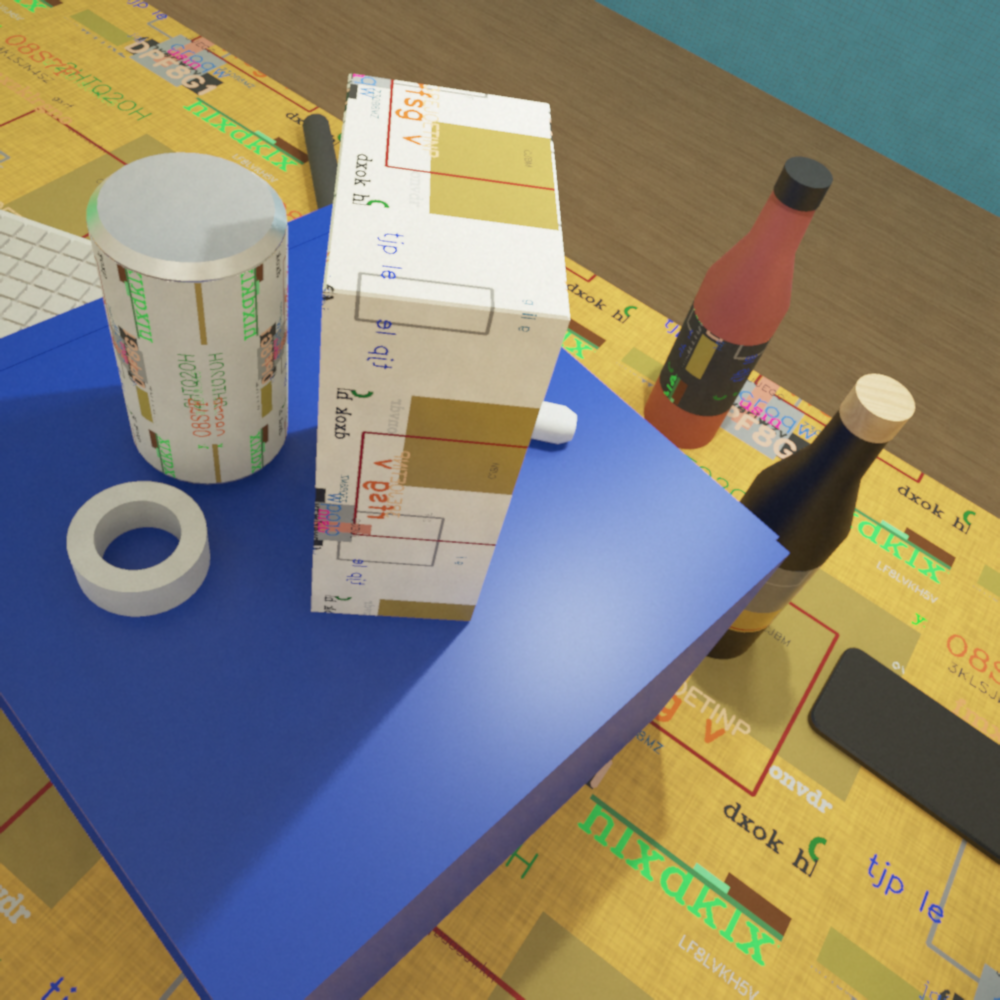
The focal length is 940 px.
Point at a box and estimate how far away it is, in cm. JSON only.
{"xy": [431, 342], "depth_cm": 25.4}
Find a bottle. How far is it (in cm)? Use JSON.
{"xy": [735, 313], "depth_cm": 61.5}
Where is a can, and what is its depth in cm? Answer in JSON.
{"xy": [196, 311], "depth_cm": 31.7}
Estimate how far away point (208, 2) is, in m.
2.44
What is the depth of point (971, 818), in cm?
58.0
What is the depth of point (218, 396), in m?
0.35
